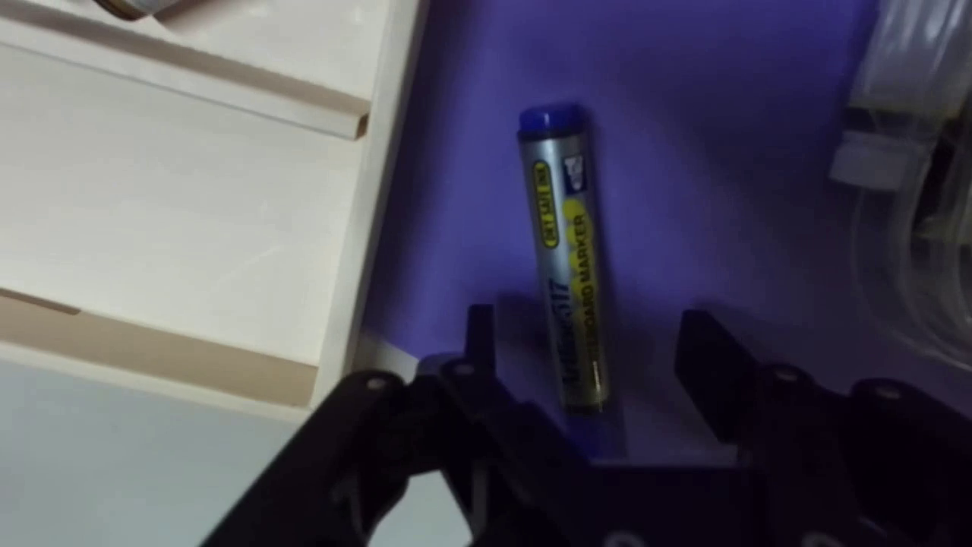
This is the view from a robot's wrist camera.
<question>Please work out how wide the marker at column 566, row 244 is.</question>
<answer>18 mm.</answer>
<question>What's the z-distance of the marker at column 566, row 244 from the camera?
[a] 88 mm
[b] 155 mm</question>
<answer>b</answer>
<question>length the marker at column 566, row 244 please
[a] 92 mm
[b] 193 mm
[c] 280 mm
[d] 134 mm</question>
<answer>a</answer>
